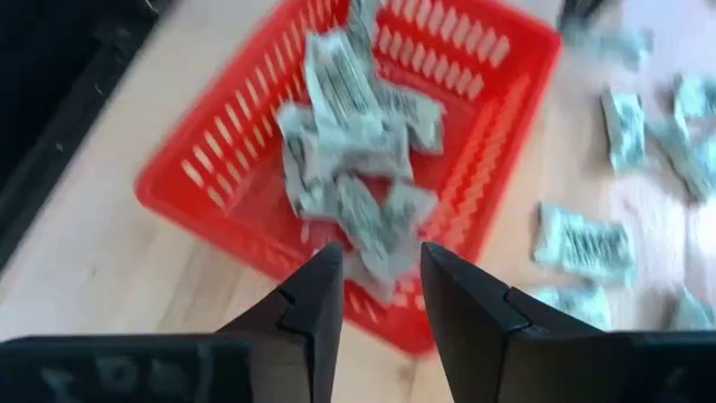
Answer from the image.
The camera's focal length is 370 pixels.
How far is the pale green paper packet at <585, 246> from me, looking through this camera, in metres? The depth is 0.189 metres.
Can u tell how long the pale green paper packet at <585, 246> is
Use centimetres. Looks like 5.1 centimetres.
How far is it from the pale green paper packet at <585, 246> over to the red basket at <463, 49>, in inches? ~4.7 inches
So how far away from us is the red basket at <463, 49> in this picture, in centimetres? Maybe 18.4 centimetres.
